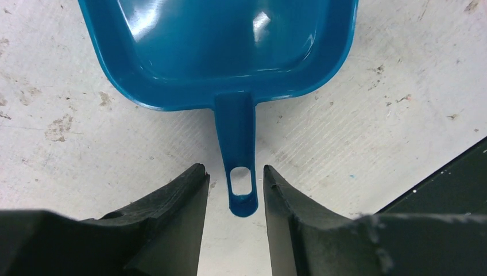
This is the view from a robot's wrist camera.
end effector lateral offset to the blue dustpan	Left 6 mm
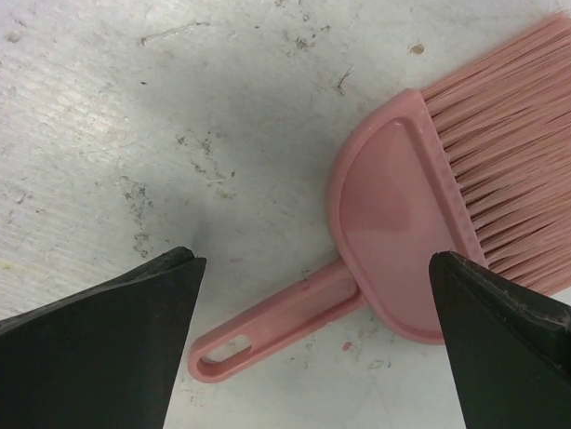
end effector lateral offset to the pink brush seen at (397,209)	Right 34 mm
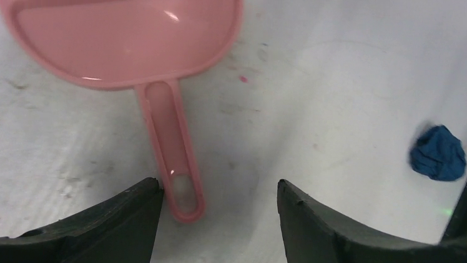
end effector lateral offset to the dark blue scrap	Right 161 mm
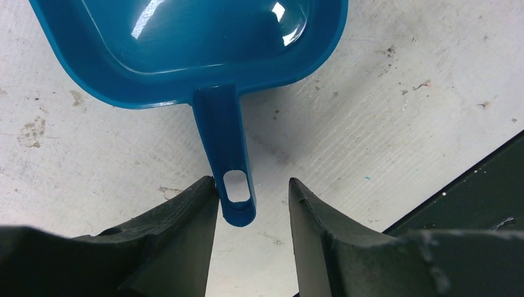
end effector lateral offset to the blue dustpan	Left 46 mm
